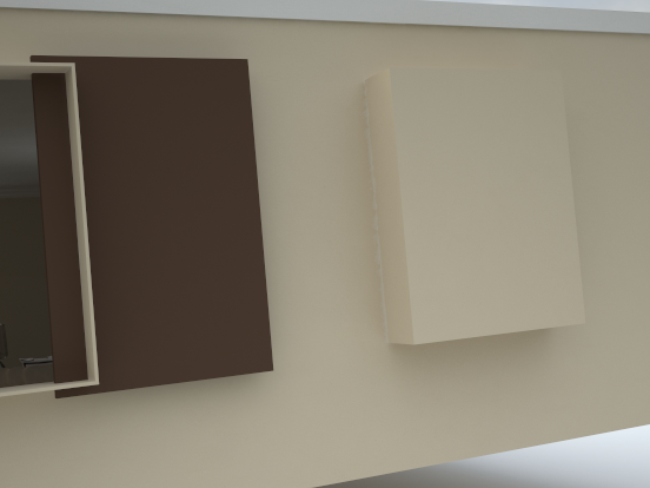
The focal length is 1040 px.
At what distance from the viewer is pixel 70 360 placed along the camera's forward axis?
450 cm

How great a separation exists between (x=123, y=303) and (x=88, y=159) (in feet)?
2.12

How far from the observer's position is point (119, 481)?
15.4ft

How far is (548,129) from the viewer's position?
18.0 ft

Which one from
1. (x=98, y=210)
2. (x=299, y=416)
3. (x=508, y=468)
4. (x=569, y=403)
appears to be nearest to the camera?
(x=98, y=210)

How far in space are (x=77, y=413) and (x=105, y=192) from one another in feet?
3.20

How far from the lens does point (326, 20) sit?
5.27 m

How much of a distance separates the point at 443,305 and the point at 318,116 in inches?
44.6

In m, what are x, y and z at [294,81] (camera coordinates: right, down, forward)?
(-0.15, -0.81, 5.18)

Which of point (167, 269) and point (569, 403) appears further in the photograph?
point (569, 403)

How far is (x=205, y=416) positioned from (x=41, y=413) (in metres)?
0.74

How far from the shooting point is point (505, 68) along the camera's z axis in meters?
5.72

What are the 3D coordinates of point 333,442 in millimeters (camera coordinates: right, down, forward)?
(45, 974, 5138)

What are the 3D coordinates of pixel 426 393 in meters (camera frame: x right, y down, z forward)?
(0.53, 0.77, 5.38)

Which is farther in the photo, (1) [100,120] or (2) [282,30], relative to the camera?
(2) [282,30]

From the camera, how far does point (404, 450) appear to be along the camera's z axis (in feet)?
17.4

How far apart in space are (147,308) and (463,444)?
6.14ft

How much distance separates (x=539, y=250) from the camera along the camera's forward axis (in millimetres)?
5401

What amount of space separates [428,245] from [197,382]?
129cm

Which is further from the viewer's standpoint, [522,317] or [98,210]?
[522,317]

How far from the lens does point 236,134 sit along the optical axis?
4.89 m

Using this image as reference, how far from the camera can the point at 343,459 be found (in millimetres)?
5158

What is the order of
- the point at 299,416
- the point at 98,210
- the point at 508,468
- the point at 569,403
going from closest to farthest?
1. the point at 98,210
2. the point at 299,416
3. the point at 569,403
4. the point at 508,468
